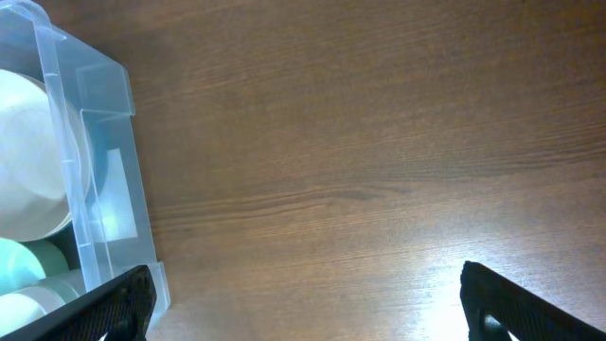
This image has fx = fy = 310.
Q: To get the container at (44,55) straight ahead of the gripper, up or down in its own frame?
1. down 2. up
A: 2
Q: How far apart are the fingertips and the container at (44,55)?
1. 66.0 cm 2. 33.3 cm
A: 2
